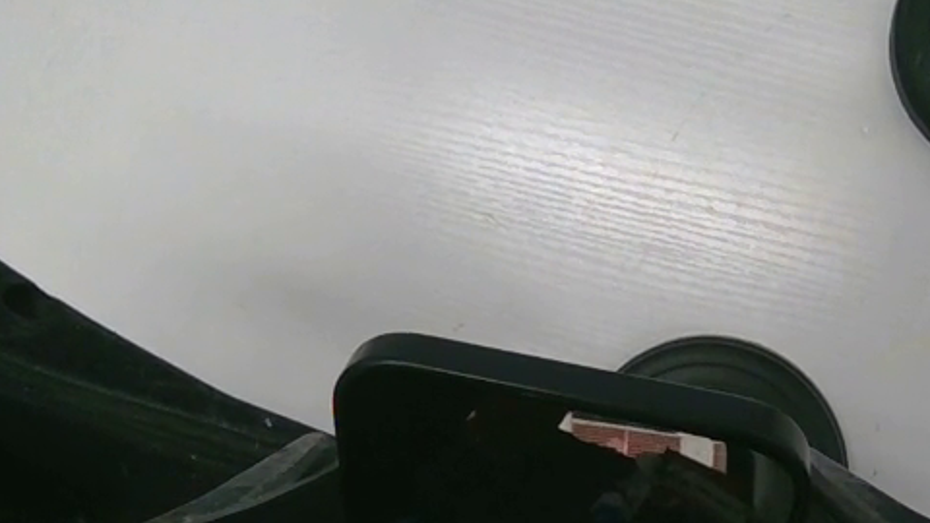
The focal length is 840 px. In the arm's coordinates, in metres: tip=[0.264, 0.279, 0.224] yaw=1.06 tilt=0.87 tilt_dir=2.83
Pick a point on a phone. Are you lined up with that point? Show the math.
Phone: at (576, 496)
Where the gripper would land if lowered vertically: (558, 450)
Gap right in the image ≈ 0.009 m
Gap up in the image ≈ -0.003 m
Image right, in the arm's axes = (cos(yaw), sin(yaw)) = (cos(1.06), sin(1.06)) = (0.489, 0.872)
Image up, in the arm's axes = (-sin(yaw), cos(yaw)) = (-0.872, 0.489)
Move = gap right * image right + gap up * image up = 0.009 * (0.489, 0.872) + (-0.003) * (-0.872, 0.489) = (0.007, 0.006) m
Goal = tip + move = (0.264, 0.279) + (0.007, 0.006) = (0.271, 0.285) m
Distance to move = sqrt(0.007^2 + 0.006^2) = 0.009 m
Lined up (within 0.02 m)? 0.009 < 0.02, so yes
